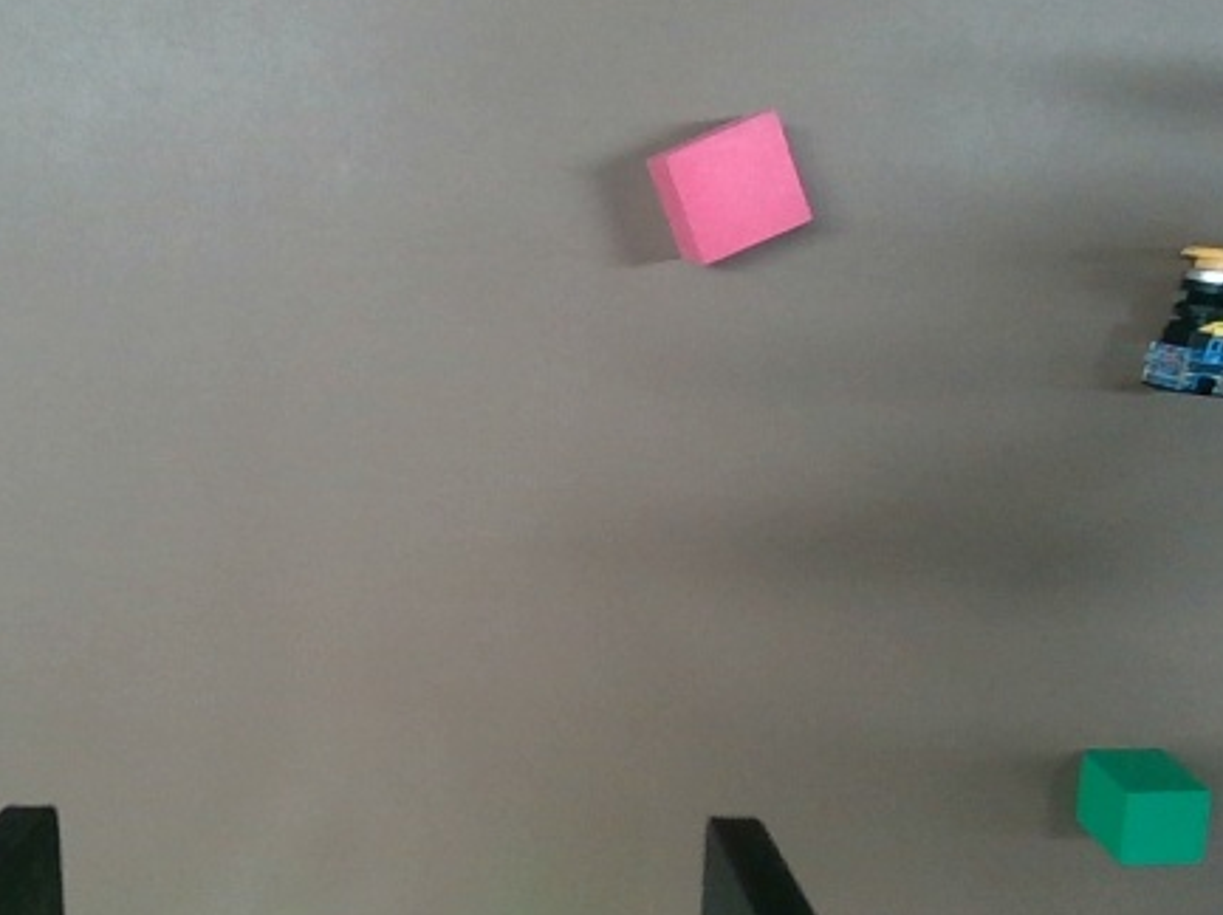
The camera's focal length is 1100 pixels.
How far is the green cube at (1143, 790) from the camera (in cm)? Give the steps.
Physical size ≈ 7.0 cm
Edges: (1143, 749), (1143, 865)
Apparent size = 865 - 749 = 116 px
Distance = focal length * physical size / apparent size = 1100 * 7.0 / 116 = 66.4 cm
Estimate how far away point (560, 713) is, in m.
0.695
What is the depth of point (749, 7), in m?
0.589
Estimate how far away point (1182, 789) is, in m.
0.645
